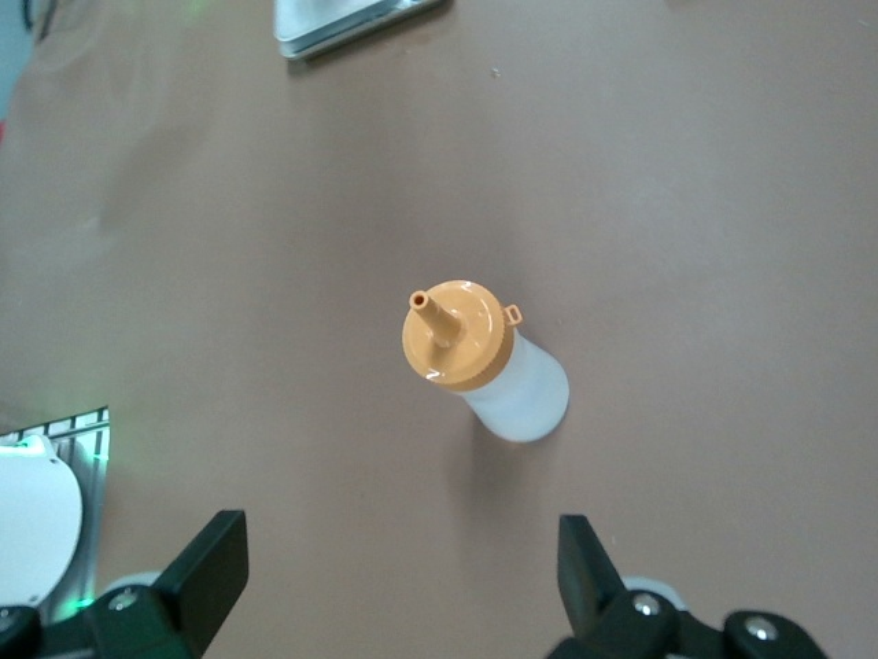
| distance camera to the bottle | 25.0 centimeters |
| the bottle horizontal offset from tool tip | 2.2 centimeters right |
